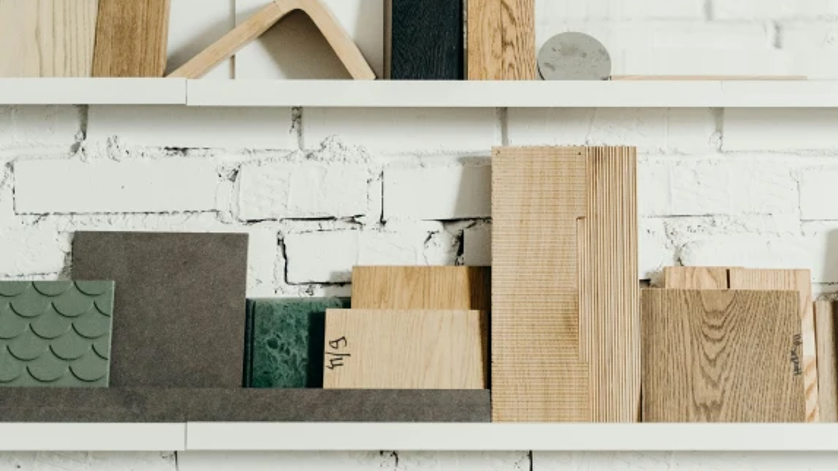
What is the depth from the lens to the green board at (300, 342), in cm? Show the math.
Edges: (246, 305), (348, 305)
Actual size across the view ≈ 12.5 cm
Size in the image = 348 - 246 = 102 px
Focal length ≈ 1060 px
Distance = focal length * actual size / size in the image = 1060 * 12.5 / 102 = 129.9 cm
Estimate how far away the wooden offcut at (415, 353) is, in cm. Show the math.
Edges: (324, 348), (486, 348)
Actual size across the view ≈ 19.5 cm
Size in the image = 486 - 324 = 162 px
Distance = focal length * actual size / size in the image = 1060 * 19.5 / 162 = 127.6 cm
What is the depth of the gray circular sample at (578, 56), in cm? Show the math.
Edges: (536, 58), (610, 57)
Actual size across the view ≈ 9.3 cm
Size in the image = sqrt((610 - 536)^2 + (58 - 57)^2) = 74 px
Distance = focal length * actual size / size in the image = 1060 * 9.3 / 74 = 133.2 cm
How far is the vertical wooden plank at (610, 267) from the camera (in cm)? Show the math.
Edges: (610, 145), (610, 422)
Actual size across the view ≈ 33.1 cm
Size in the image = 422 - 145 = 277 px
Distance = focal length * actual size / size in the image = 1060 * 33.1 / 277 = 126.7 cm
